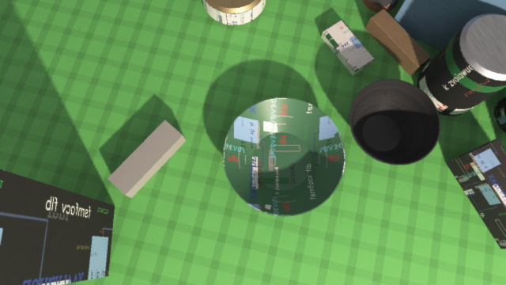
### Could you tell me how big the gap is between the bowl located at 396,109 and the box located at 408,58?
4.2 centimetres.

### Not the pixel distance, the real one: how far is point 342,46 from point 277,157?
16.4 centimetres.

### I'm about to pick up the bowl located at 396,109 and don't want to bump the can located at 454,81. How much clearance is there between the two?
1.7 centimetres.

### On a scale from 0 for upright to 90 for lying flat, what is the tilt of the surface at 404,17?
0 deg.

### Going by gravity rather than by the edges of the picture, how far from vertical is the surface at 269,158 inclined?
90 deg.

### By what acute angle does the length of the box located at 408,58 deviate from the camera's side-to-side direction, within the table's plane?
53 deg.

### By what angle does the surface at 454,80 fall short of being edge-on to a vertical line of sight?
0 deg.

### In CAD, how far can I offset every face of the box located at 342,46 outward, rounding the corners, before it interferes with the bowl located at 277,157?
8.0 centimetres.

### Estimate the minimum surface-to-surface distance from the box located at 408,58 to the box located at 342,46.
2.5 centimetres.

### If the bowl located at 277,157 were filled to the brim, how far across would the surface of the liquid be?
13.3 centimetres.

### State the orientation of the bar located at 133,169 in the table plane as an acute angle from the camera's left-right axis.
49 deg.

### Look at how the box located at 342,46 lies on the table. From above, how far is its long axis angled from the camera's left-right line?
56 deg.

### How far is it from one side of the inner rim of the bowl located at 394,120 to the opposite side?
9.7 centimetres.

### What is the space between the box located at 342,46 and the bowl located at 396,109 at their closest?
4.1 centimetres.

